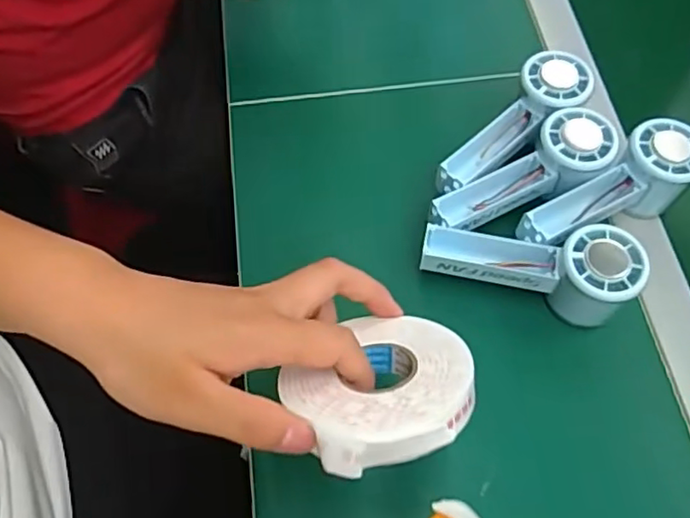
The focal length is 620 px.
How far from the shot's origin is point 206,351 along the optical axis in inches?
11.78

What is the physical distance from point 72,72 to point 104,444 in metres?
0.38

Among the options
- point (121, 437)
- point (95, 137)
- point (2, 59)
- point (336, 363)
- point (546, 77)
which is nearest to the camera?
point (336, 363)

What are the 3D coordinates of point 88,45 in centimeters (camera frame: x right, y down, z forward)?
(-26.4, -22.0, 64.8)

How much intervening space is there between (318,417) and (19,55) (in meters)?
0.52

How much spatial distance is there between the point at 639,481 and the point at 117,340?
35.1cm

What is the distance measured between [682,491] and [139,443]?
42.7 cm

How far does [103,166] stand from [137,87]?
10.2 cm

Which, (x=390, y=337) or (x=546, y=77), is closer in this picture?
(x=390, y=337)

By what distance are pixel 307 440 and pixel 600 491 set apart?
24.3cm

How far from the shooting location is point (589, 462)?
437 millimetres

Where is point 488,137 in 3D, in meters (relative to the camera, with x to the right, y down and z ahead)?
(0.120, -0.102, 0.518)

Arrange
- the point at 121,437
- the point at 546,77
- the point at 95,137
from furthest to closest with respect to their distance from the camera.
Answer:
the point at 95,137 > the point at 121,437 > the point at 546,77

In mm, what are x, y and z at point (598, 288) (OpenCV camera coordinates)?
(168, 20, 409)

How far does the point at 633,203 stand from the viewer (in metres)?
0.48

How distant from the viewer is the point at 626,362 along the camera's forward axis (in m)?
0.45

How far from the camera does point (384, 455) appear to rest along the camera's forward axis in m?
0.29

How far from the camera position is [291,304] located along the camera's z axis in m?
0.34

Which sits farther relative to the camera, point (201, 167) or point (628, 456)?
point (201, 167)

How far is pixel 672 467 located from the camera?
0.41 metres

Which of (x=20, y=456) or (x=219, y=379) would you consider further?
(x=20, y=456)

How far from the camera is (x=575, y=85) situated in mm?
489

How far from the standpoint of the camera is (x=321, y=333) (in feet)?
1.06
